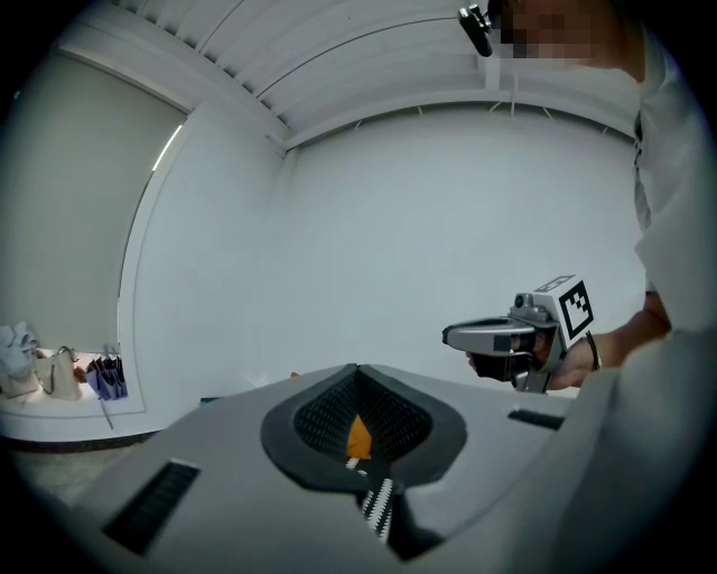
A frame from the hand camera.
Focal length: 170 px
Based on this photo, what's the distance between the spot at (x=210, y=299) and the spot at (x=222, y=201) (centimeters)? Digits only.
80.5
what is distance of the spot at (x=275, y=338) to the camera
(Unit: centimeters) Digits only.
133.3
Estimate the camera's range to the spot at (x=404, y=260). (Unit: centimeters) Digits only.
97.8
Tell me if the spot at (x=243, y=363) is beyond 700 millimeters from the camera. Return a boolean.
true
